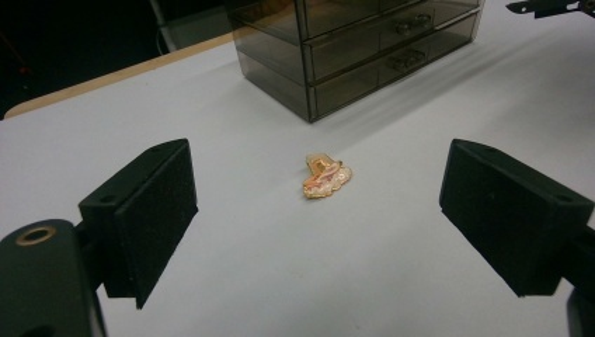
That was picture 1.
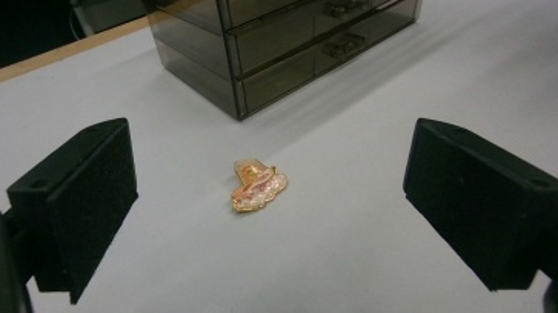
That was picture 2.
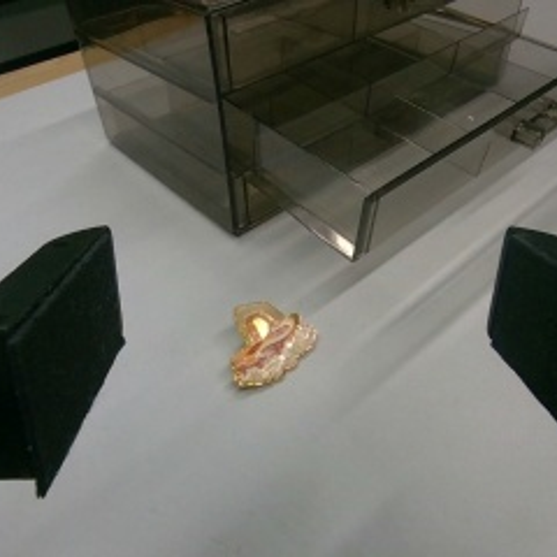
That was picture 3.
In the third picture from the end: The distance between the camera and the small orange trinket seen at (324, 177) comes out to 21.2 cm.
